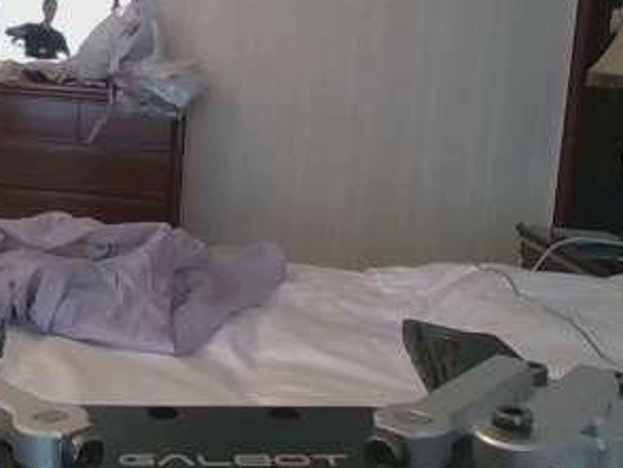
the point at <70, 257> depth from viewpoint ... 4 feet.
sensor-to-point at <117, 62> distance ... 10 feet.
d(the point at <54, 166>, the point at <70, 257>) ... 6 feet.
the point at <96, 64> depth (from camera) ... 10 feet.
